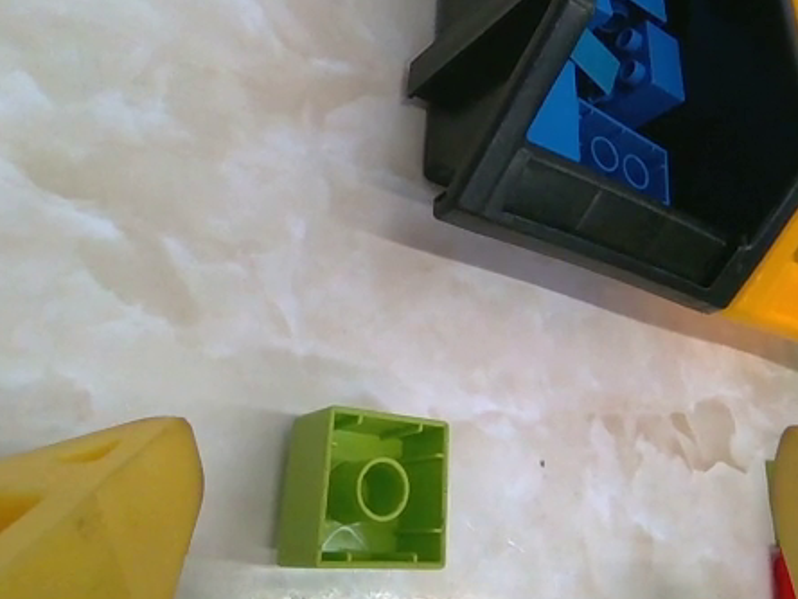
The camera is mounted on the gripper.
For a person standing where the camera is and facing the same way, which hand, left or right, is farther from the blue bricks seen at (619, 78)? left
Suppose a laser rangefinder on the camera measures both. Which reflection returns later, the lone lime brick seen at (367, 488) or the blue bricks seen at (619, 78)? the blue bricks
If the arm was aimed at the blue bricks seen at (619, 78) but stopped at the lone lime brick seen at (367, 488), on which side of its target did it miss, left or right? left
